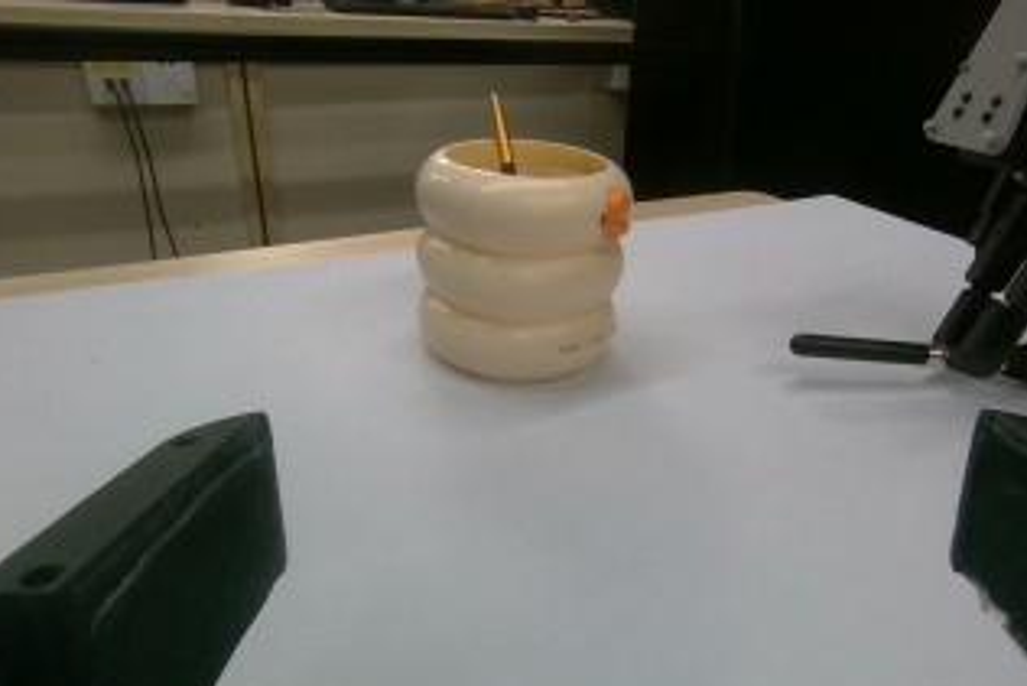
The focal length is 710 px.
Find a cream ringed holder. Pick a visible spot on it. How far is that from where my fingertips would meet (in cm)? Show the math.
Where the fingertips would meet: pixel (606, 436), depth ~ 11.4 cm
Cream ringed holder: pixel (518, 258), depth ~ 31.1 cm
Forward = object depth - fingertip depth = 31.1 - 11.4 = 19.7 cm
Right of the fingertips ~ -2.2 cm
Down from the fingertips ~ -6.5 cm
Distance = sqrt(forward**2 + right**2 + down**2) = sqrt(19.7**2 + (-2.2)**2 + (-6.5)**2) = 20.9 cm
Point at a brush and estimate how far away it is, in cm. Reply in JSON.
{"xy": [856, 346], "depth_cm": 36.0}
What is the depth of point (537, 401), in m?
0.335
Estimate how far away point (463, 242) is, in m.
0.314
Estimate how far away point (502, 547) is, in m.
0.249
